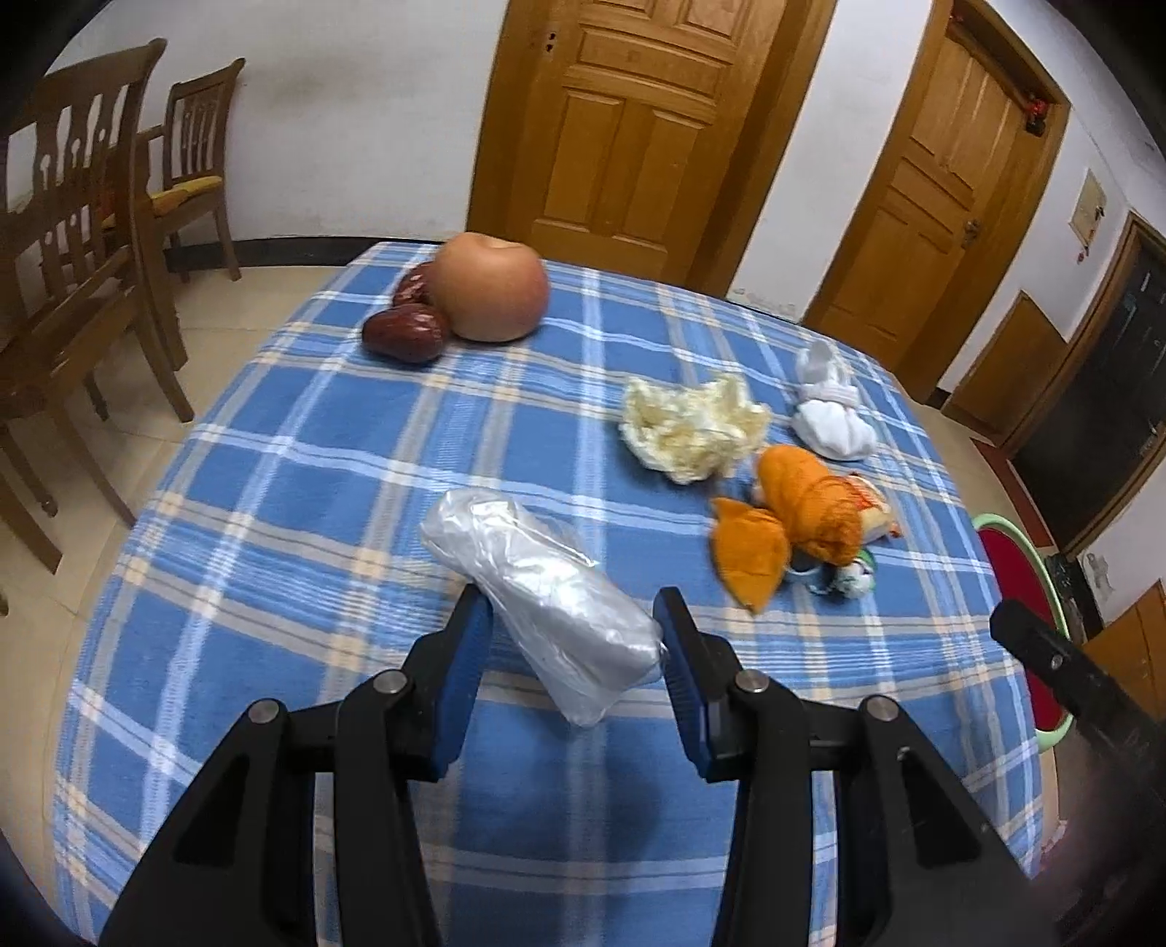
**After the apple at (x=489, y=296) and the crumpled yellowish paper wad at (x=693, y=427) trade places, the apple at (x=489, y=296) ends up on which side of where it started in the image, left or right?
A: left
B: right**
B

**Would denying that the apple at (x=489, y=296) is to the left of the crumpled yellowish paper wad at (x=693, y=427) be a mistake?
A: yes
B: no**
A

